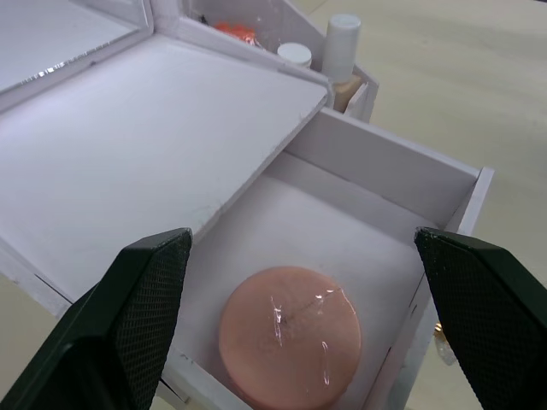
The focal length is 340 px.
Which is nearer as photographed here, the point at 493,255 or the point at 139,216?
the point at 493,255

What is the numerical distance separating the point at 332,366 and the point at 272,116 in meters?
0.107

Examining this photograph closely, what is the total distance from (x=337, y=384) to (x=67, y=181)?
0.122 meters

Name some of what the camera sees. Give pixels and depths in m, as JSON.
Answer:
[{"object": "pink makeup sponge", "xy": [291, 333], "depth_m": 0.122}]

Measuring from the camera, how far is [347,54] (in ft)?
0.814

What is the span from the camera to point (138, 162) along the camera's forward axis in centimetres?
13.6

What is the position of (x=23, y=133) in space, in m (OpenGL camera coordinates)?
(-0.110, 0.031, -0.148)

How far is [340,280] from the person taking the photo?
0.154m

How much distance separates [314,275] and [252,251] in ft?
0.117

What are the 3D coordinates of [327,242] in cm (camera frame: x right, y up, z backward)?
(2.7, -1.9, -16.7)

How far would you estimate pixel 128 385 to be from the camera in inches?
2.40

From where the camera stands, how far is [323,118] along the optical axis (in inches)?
7.02

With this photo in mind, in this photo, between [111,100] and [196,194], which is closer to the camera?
[196,194]

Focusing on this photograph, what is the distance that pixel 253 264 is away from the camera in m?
0.155

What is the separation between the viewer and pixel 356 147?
6.97 inches

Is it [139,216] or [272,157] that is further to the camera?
[272,157]

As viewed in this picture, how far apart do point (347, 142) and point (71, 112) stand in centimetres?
13.7

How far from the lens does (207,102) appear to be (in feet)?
0.541
